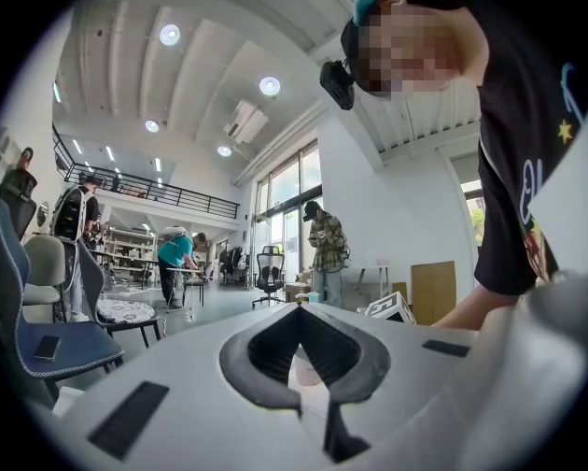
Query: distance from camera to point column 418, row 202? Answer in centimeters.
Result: approximately 159.9 centimeters
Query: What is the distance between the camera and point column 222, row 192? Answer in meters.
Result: approximately 5.694 meters
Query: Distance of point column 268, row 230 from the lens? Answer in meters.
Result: approximately 4.595 meters
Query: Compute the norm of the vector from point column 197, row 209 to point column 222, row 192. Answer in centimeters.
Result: approximately 135.5 centimeters
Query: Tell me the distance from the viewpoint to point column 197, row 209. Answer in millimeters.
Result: approximately 4967 millimeters
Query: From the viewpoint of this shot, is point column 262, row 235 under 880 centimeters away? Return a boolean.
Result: true
